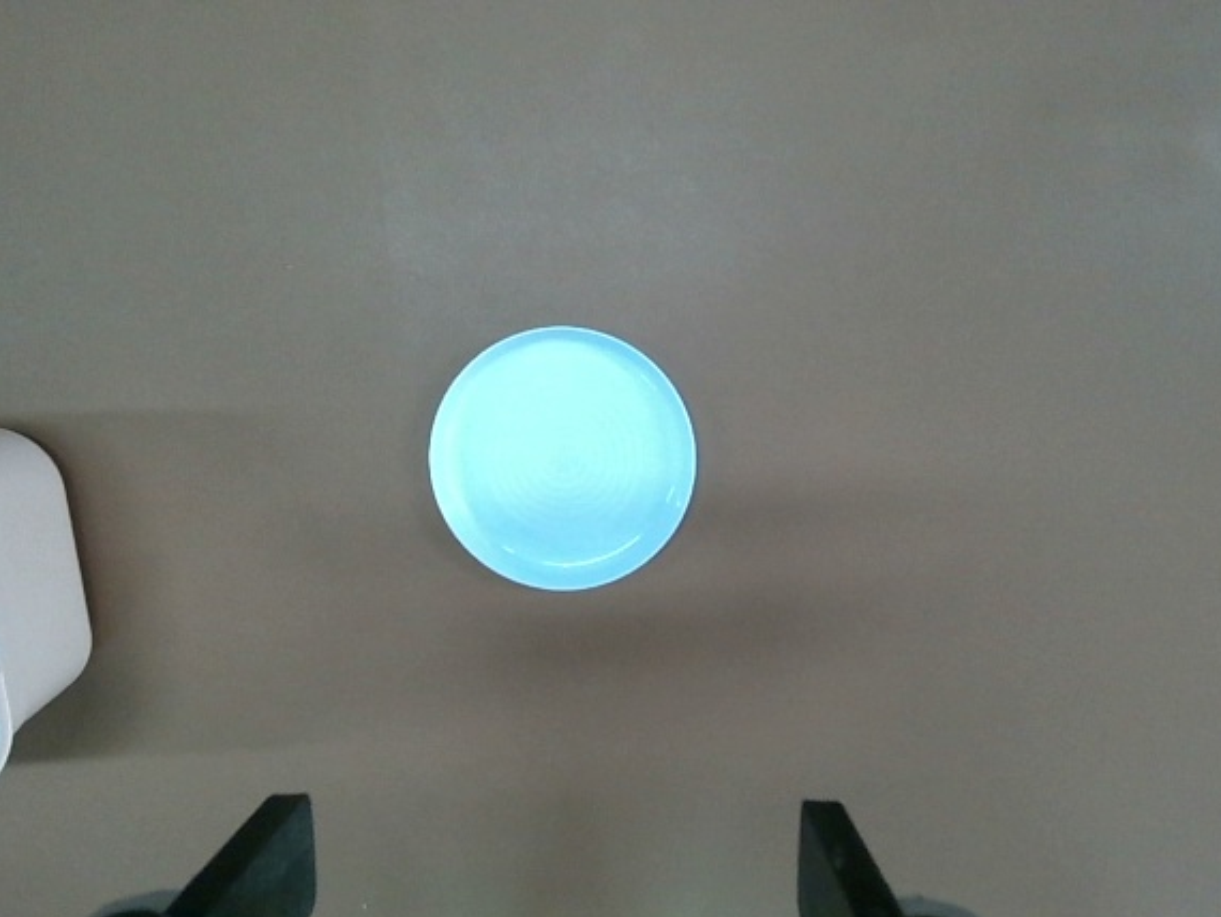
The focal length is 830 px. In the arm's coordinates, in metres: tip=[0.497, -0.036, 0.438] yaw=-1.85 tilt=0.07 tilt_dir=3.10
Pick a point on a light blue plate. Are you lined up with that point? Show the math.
Light blue plate: at (562, 457)
Where the gripper would land: (588, 488)
Offset right in the picture ≈ -0.018 m
Offset up in the picture ≈ 0.022 m
Picture right, in the arm's axes = (cos(yaw), sin(yaw)) = (cos(-1.85), sin(-1.85)) = (-0.276, -0.961)
Picture up, in the arm's axes = (-sin(yaw), cos(yaw)) = (0.961, -0.276)
Move = offset right × picture right + offset up × picture up = -0.018 × (-0.276, -0.961) + 0.022 × (0.961, -0.276) = (0.026, 0.011) m
Target = tip + move = (0.497, -0.036) + (0.026, 0.011) = (0.523, -0.025) m
Length of the move = √(0.026² + 0.011²) = 0.028 m
Lined up (within 0.02 m)? 0.028 ≥ 0.02, so no
